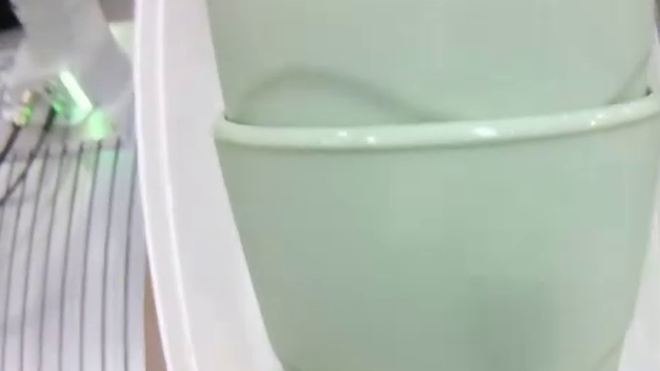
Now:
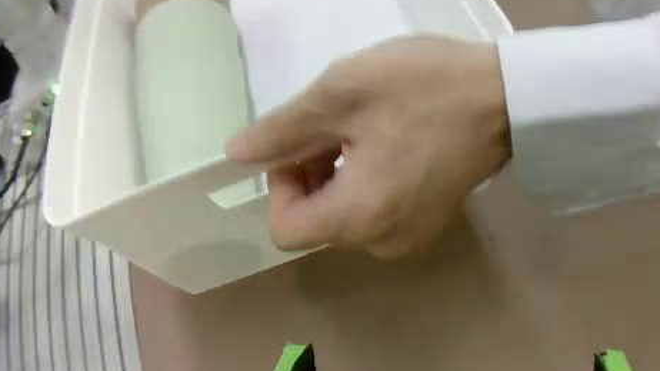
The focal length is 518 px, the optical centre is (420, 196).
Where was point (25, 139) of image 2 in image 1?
[16, 126]
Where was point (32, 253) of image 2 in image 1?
[6, 274]
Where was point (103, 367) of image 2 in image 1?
out of view
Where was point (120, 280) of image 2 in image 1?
[111, 352]
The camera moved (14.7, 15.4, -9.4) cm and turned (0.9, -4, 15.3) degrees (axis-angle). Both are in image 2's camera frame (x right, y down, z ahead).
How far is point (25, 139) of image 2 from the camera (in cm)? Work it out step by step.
Same point in image 1: (16, 126)
Lens distortion: too large to triangulate
Estimated depth ~ 68.0 cm
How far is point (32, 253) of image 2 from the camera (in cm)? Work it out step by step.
Same point in image 1: (6, 274)
Lens distortion: too large to triangulate
Estimated depth ~ 63.9 cm
